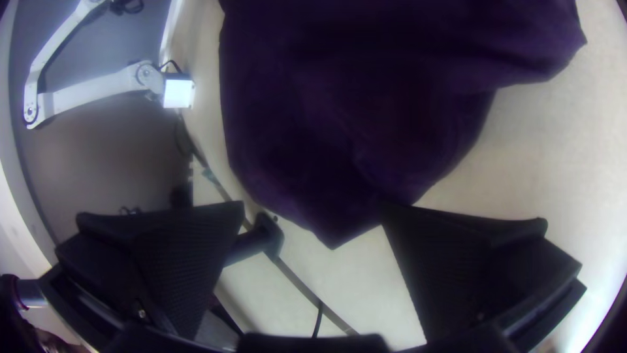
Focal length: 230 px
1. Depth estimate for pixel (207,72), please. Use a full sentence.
The distance from the camera to pixel (207,72) is 12.9 inches.
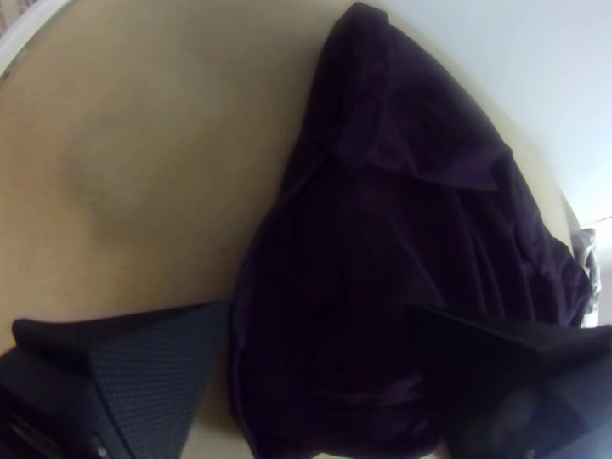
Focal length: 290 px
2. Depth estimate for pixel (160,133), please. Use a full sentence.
The distance from the camera to pixel (160,133) is 5.6 inches.
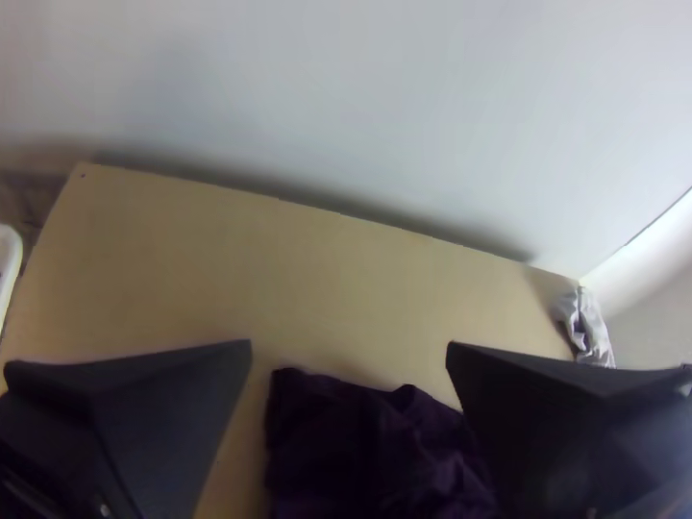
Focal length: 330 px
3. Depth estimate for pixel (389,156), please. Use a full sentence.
The distance from the camera to pixel (389,156) is 23.0 inches.
